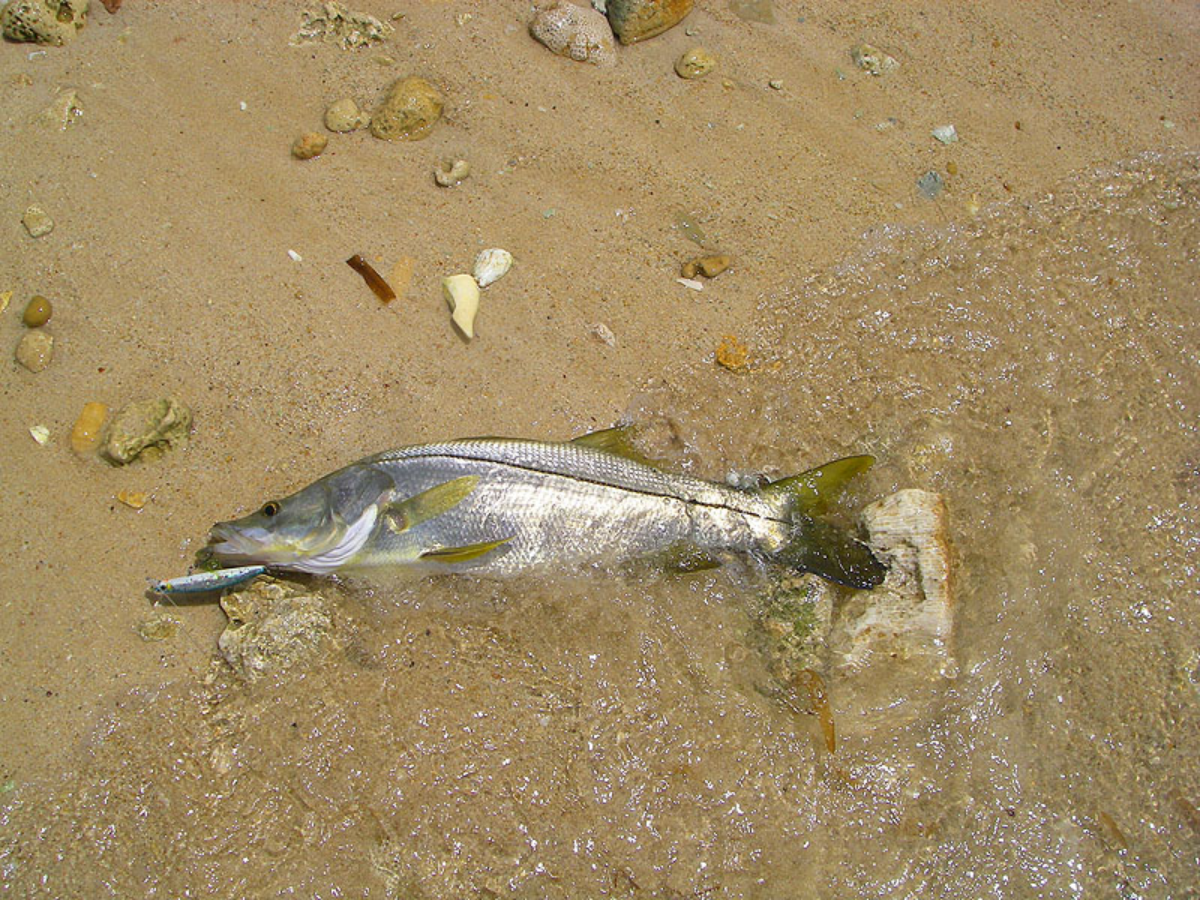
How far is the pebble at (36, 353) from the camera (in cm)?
141.1
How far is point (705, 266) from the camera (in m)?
1.456
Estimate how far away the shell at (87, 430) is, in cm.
135.4
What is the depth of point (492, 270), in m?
1.427
